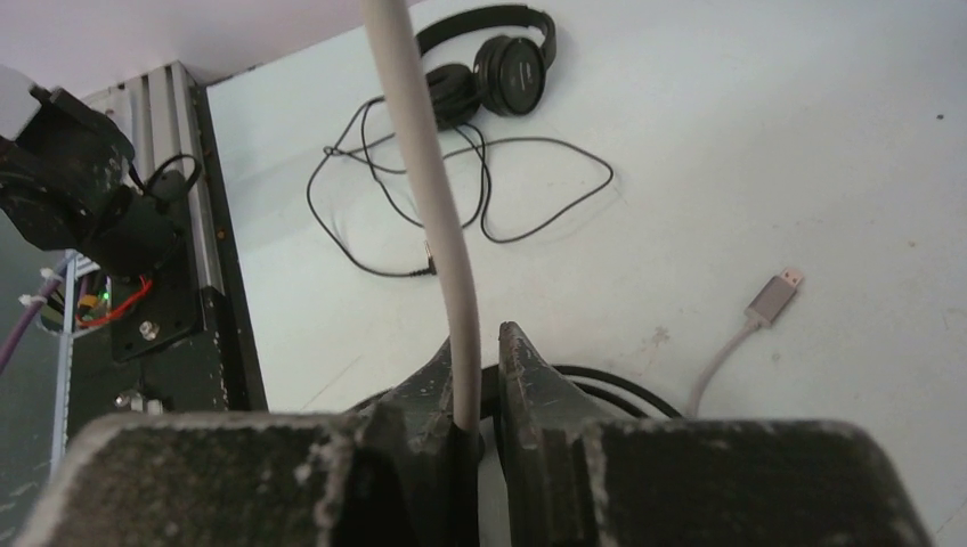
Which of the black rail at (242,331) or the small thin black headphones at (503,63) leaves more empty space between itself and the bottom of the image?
the small thin black headphones

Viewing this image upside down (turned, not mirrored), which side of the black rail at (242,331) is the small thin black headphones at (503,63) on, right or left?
left

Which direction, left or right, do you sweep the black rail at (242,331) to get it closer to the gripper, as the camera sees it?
right

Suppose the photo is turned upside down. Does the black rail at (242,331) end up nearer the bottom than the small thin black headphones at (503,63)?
no

